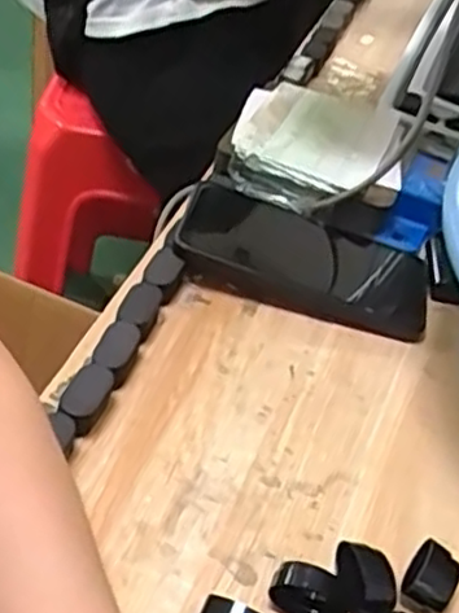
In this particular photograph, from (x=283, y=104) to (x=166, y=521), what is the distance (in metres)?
0.364

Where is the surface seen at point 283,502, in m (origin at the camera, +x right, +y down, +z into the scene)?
(0.027, 0.097, 0.400)

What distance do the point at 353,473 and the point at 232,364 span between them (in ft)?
0.306

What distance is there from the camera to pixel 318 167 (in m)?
0.574

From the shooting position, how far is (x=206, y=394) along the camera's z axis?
44.4 centimetres

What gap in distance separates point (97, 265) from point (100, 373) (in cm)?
121.9

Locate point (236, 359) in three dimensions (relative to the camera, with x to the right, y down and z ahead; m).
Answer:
(0.004, 0.031, 0.472)

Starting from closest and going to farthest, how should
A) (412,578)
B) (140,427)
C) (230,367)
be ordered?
(412,578) < (140,427) < (230,367)

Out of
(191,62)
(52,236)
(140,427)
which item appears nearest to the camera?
(140,427)

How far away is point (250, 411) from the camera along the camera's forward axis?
1.451ft

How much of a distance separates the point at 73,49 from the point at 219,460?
2.360 ft

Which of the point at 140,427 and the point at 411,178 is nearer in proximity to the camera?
the point at 140,427

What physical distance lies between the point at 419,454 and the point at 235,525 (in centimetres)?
12.0

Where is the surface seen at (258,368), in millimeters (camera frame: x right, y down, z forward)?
(17, 37, 475)

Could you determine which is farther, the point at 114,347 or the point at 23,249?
the point at 23,249

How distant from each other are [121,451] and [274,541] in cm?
8.8

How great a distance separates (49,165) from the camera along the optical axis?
1.056 m

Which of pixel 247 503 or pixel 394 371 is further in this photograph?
pixel 394 371

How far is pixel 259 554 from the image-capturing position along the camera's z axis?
373mm

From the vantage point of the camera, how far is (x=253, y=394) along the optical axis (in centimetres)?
45.4

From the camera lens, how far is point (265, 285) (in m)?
0.513

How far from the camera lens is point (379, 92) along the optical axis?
2.491 feet

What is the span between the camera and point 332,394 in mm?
463
